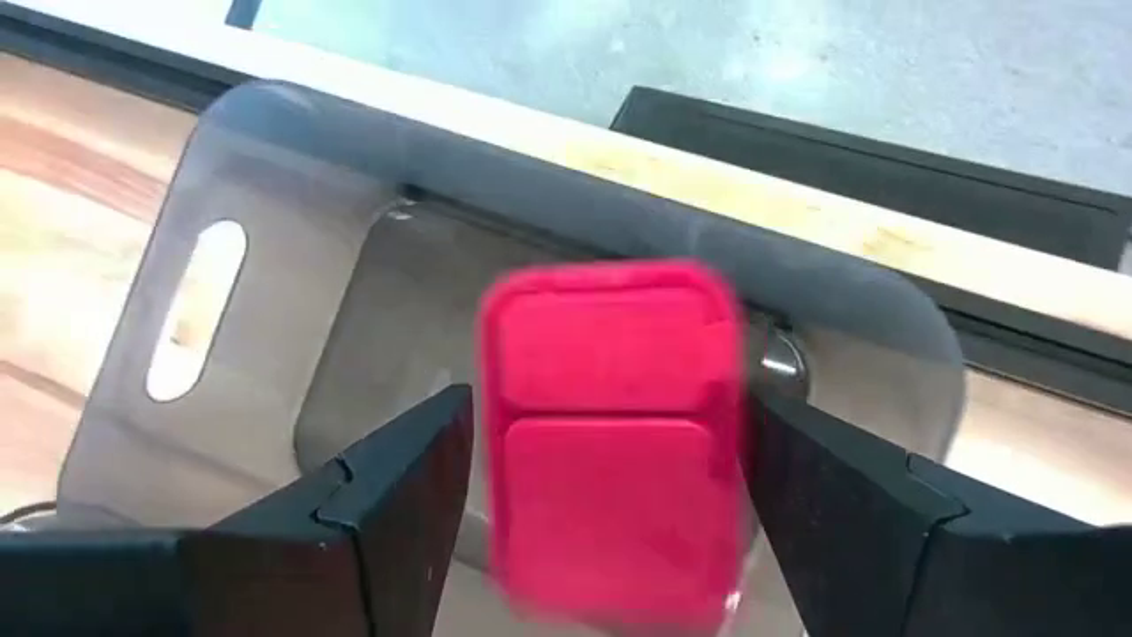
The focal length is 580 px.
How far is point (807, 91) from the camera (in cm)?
103.7
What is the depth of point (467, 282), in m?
0.22
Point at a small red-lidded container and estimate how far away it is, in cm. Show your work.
Position in the image: (611, 337)
Endpoints: (489, 443), (736, 443)
Span in pixels = 736 - 489 = 247 px
Physical span: about 4.2 cm
Distance from the camera = focal length * physical span / span in pixels = 580 * 4.2 / 247 = 9.9 cm
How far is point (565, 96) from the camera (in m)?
1.12
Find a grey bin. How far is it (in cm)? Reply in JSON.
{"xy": [386, 209], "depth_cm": 23.1}
